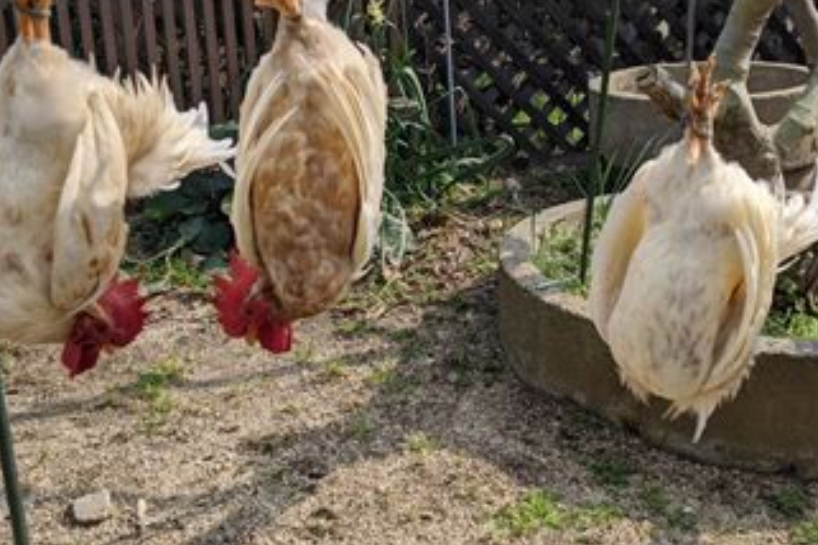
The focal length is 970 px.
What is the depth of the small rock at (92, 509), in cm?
234.4
